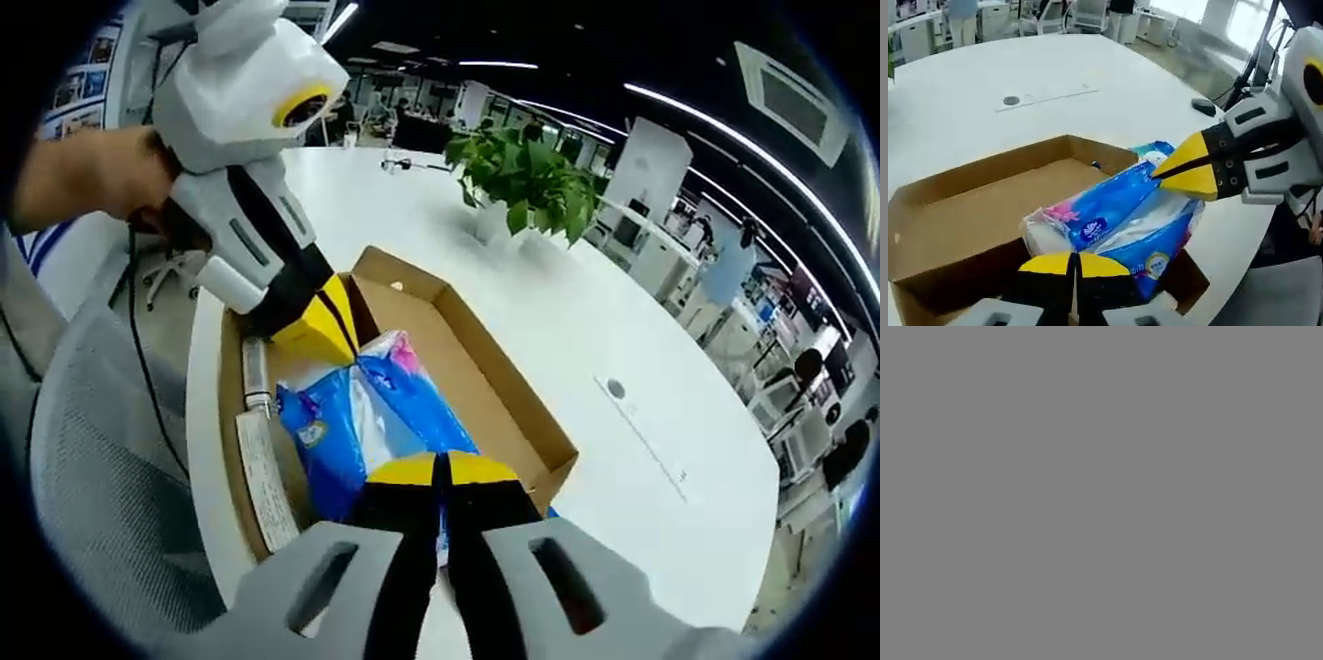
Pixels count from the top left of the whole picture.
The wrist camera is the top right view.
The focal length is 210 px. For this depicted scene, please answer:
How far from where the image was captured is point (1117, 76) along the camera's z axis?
0.676 metres

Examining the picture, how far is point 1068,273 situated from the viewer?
82 millimetres

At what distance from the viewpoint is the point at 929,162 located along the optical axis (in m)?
0.288

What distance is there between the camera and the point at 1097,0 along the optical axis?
238.9 centimetres

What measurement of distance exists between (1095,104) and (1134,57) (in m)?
0.515

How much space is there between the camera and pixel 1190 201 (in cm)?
14.8

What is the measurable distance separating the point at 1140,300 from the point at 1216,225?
35.5 cm

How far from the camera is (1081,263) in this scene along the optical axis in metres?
0.091

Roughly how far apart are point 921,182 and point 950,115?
0.779ft

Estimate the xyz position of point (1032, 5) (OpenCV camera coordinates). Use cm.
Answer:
(-103.9, -244.1, 244.1)

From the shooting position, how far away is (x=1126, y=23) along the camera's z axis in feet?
9.835

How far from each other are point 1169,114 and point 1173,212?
485mm

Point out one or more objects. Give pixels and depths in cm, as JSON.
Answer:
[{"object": "open shoe box", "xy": [961, 229], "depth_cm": 18.3}, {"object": "blue tissue pack", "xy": [1131, 219], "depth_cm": 14.0}]

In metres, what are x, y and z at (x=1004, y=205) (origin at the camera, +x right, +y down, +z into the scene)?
(-0.120, 0.053, 0.229)

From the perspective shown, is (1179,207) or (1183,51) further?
(1183,51)

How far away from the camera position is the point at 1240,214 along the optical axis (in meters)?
0.382

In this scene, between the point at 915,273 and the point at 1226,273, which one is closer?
the point at 915,273

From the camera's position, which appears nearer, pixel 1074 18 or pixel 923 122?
pixel 923 122
